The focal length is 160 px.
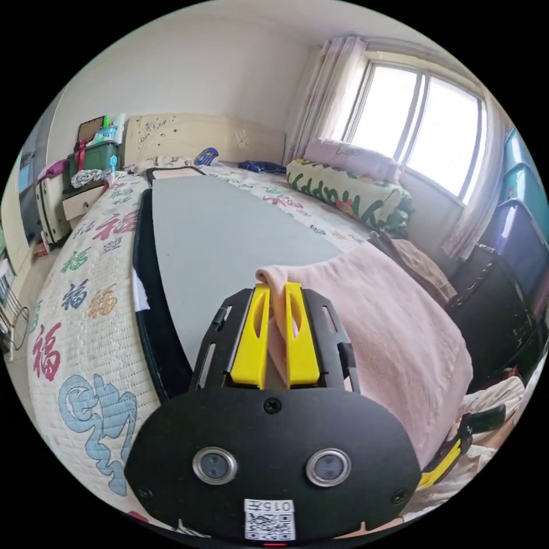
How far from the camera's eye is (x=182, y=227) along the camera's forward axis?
0.460 meters

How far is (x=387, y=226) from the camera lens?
98.8cm

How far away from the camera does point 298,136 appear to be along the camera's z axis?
182.7 centimetres

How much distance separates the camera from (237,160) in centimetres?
202.8

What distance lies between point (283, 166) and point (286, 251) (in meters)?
2.638

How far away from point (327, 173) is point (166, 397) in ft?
5.336

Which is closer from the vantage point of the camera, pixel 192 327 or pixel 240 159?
pixel 192 327

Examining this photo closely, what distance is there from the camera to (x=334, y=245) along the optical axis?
0.599 m

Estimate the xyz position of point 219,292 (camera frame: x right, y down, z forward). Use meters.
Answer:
(-0.119, 0.024, 0.311)

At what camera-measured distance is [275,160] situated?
233.4 cm

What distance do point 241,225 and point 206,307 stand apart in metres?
0.368

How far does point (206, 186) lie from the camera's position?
886 millimetres

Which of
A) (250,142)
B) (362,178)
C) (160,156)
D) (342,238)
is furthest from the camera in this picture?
(250,142)

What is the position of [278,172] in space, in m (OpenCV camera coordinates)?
(0.001, -1.582, 2.065)

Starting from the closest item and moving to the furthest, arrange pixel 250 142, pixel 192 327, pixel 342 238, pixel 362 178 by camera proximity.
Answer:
pixel 192 327, pixel 342 238, pixel 362 178, pixel 250 142

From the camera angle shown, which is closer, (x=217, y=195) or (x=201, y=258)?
(x=201, y=258)

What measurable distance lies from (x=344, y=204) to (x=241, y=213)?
2.987 ft

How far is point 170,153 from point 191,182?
1.347 m

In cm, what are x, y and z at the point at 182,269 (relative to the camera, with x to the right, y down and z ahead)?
(-22.0, -2.6, 33.2)

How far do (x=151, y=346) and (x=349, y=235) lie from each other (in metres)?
0.909

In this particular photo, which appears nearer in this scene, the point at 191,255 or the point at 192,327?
the point at 192,327

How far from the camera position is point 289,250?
1.603 ft

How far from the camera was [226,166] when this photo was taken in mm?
1814
